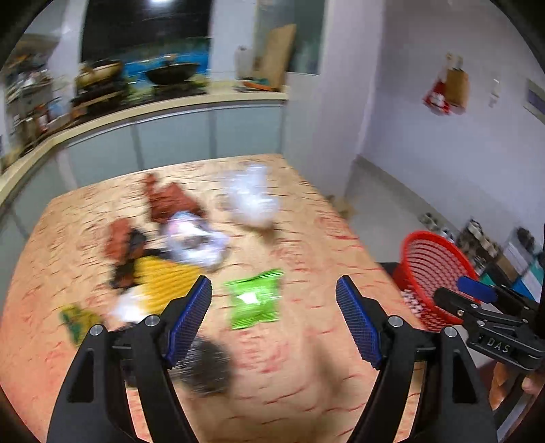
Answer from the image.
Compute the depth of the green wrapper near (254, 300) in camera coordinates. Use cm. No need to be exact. ~19 cm.
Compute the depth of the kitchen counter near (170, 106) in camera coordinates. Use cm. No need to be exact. ~72 cm.
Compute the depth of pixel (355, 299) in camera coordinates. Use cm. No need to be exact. ~9 cm.
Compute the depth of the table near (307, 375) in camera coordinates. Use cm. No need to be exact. ~16 cm.
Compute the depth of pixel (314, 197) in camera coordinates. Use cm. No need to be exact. ~38 cm.
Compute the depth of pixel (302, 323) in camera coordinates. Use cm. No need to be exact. ~20 cm.
